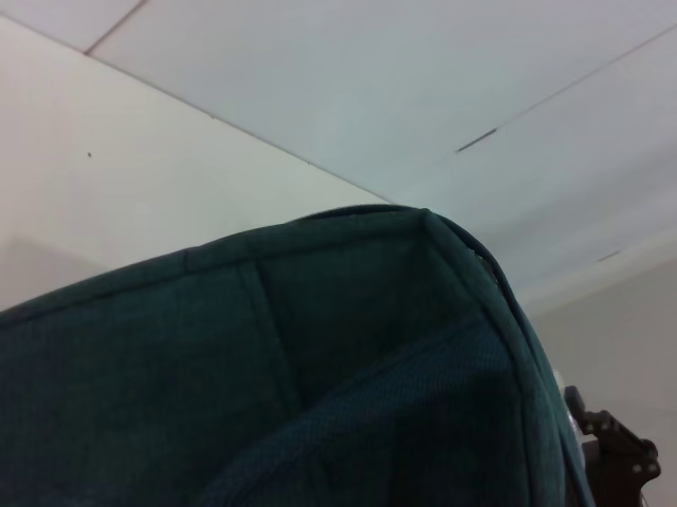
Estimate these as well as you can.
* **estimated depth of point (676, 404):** 62.5 in
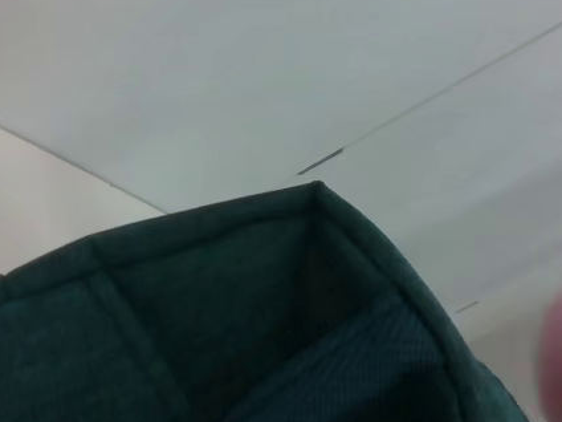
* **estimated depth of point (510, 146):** 31.3 in
